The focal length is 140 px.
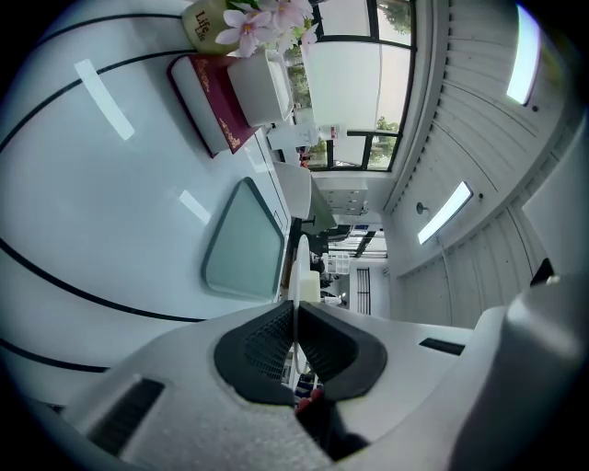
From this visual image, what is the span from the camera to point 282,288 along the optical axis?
3.099 metres

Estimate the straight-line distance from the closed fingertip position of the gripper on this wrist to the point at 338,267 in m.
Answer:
6.667

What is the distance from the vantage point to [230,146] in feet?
0.587

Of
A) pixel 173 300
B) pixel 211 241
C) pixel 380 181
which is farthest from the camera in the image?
pixel 380 181

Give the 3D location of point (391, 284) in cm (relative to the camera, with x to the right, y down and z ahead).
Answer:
(236.3, 128.9, 285.9)

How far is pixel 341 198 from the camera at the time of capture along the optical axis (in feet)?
9.925

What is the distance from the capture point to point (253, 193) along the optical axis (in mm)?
334

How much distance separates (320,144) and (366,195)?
178.0 cm

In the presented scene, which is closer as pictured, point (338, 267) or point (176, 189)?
point (176, 189)

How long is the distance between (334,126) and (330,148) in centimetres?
93.2

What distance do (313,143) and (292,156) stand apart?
0.724 m

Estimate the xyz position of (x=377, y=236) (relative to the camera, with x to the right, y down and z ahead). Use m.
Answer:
(3.452, 0.201, 5.255)

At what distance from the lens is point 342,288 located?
6323 mm

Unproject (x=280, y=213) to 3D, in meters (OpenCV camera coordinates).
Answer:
(-0.058, -0.074, 0.553)

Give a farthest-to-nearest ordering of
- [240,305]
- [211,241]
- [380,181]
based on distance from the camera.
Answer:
[380,181], [240,305], [211,241]

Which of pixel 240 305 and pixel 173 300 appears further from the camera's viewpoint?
pixel 240 305

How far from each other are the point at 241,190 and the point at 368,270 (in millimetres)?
7359

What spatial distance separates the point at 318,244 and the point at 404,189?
2561 mm

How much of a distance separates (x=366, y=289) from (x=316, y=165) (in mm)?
5893

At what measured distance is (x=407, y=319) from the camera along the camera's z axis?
2259 millimetres

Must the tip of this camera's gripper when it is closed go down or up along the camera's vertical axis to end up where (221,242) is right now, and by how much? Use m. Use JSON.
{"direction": "up", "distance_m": 0.035}

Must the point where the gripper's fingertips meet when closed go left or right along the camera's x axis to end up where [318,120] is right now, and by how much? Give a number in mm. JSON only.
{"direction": "right", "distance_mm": 463}

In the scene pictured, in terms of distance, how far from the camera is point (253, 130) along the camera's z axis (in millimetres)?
229

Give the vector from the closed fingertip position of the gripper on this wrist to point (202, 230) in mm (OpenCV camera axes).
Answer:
(-150, -56, 82)

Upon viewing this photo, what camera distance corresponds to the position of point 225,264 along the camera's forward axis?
0.239 meters

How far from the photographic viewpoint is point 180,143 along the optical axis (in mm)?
135

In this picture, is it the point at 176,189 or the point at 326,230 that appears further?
the point at 326,230
